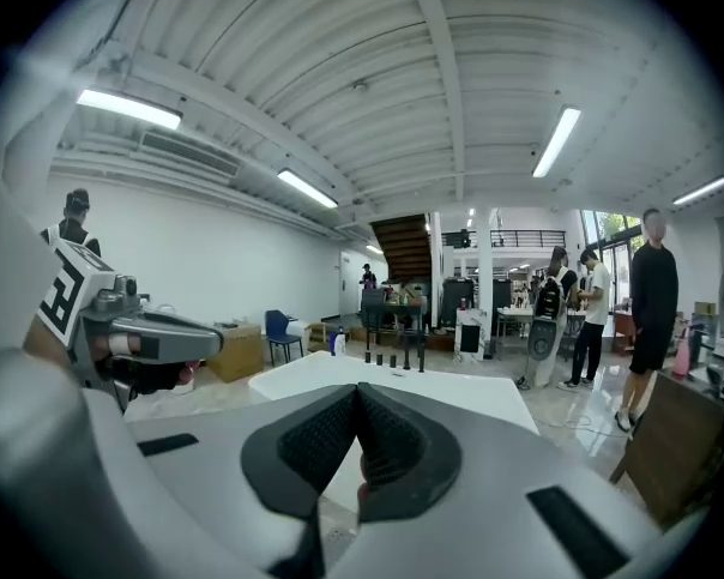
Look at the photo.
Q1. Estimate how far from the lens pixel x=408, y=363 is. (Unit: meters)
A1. 1.173 m.

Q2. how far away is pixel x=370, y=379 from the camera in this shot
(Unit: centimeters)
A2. 108.5 cm.

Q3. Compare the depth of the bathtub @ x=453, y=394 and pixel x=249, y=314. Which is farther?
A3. Pixel x=249, y=314.

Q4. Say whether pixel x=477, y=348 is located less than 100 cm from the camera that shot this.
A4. No.

